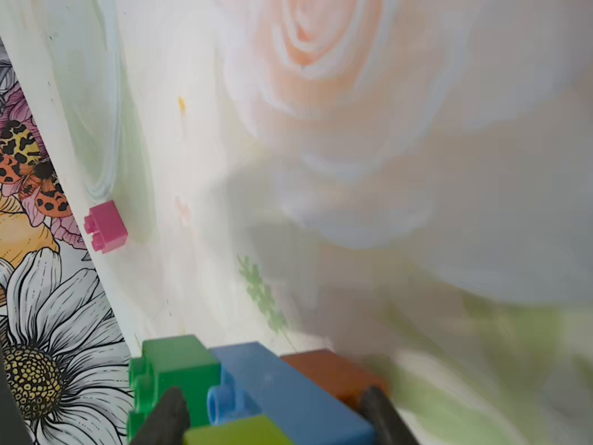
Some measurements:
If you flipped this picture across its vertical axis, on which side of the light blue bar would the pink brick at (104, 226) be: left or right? right
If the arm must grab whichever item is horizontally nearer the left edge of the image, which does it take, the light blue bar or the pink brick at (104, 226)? the pink brick
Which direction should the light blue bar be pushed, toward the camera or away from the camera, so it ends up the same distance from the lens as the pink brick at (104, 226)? away from the camera
